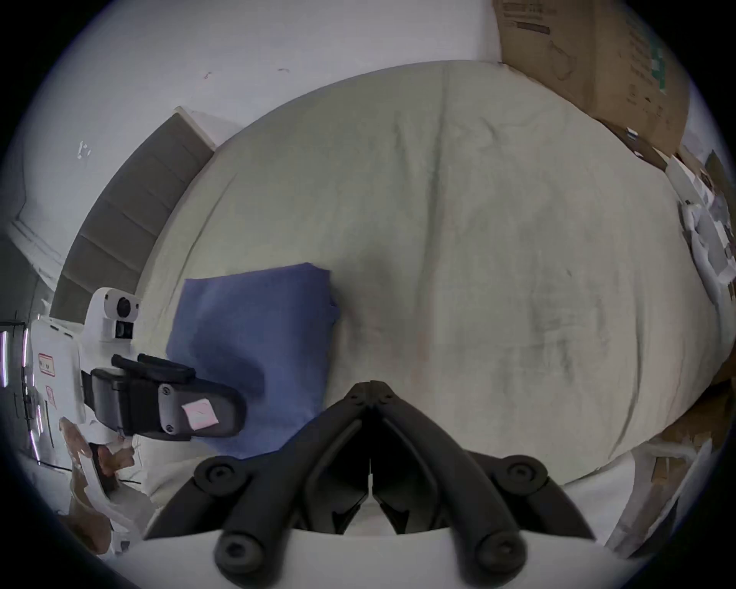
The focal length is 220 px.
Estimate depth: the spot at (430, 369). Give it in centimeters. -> Estimated at 15.3 cm.
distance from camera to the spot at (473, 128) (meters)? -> It's 0.240 m away.
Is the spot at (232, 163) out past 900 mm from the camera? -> No.
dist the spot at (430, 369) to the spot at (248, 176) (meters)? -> It comes to 0.510 m.
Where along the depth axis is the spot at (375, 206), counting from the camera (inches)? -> Around 9.0 in.
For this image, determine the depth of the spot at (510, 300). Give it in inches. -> I'd say 5.9 in.
